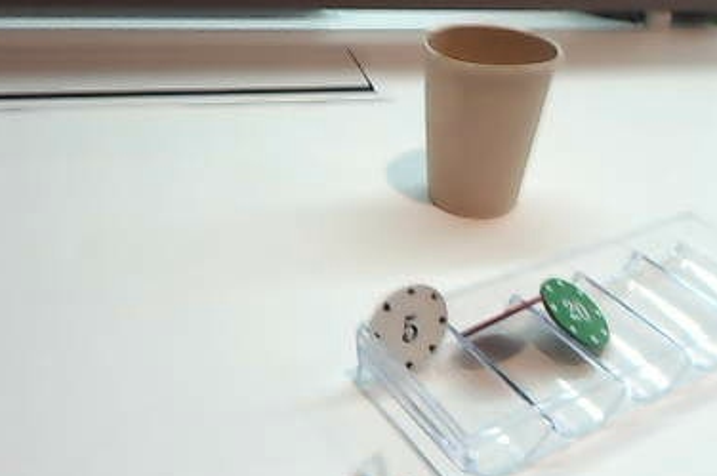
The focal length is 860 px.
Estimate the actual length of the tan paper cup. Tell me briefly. Approximately 4.3 inches.
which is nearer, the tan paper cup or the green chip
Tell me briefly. The green chip is the nearer one.
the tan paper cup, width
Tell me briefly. Close to 2.3 inches.
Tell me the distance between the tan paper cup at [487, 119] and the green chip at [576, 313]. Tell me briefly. I'd say 4.6 inches.
